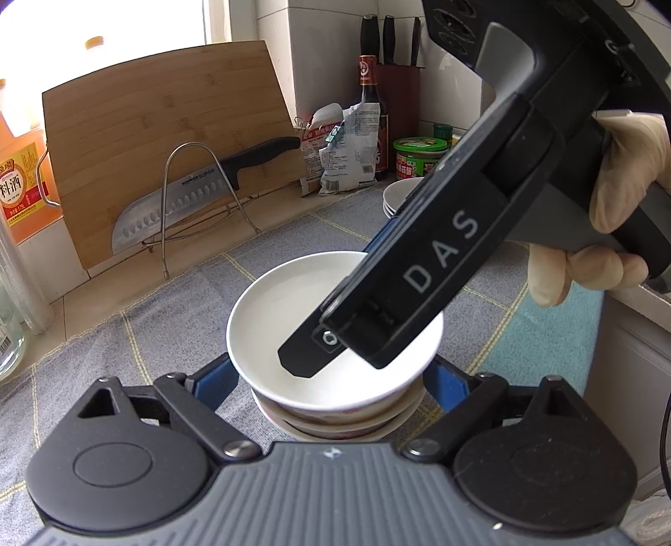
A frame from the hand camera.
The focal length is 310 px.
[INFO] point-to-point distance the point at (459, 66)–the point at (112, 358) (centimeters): 72
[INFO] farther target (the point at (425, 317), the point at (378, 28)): point at (378, 28)
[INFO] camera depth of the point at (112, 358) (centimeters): 25
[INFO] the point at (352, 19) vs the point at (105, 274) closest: point at (105, 274)
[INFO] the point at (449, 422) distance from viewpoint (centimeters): 7
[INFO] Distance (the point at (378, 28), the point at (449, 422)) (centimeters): 68
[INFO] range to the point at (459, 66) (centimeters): 47
